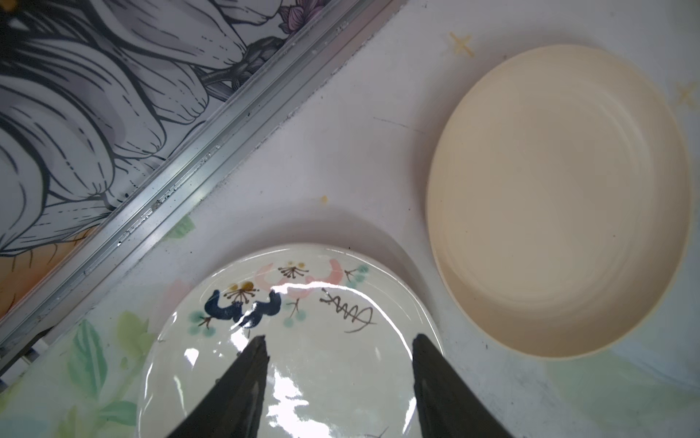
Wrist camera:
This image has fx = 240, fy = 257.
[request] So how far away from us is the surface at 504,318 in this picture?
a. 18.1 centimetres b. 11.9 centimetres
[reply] a
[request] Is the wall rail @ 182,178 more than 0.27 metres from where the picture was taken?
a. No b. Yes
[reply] a
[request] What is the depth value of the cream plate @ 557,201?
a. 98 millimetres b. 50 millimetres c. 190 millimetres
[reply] c
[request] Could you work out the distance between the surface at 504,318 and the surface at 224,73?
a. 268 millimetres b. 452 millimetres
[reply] a
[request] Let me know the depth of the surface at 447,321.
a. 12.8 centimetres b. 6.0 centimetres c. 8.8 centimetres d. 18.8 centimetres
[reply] d
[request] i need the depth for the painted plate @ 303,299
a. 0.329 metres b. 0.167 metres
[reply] b
